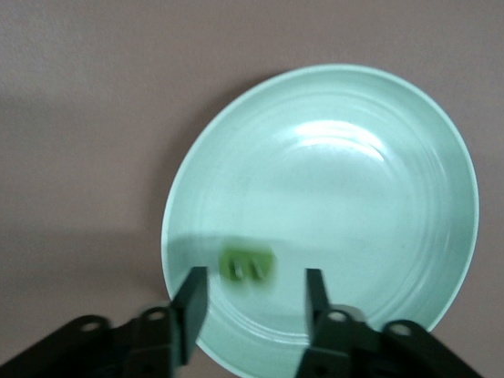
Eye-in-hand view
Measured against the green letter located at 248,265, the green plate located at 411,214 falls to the right in the image.
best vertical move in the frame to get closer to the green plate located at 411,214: up
